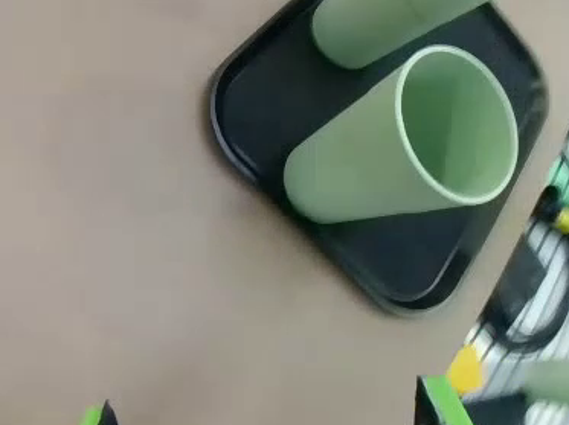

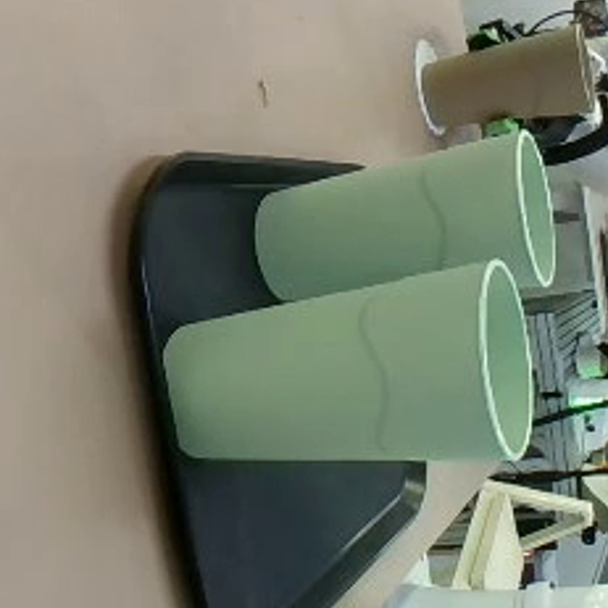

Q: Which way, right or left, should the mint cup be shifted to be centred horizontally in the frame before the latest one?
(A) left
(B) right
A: (A)
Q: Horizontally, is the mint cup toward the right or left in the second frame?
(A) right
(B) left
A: (A)
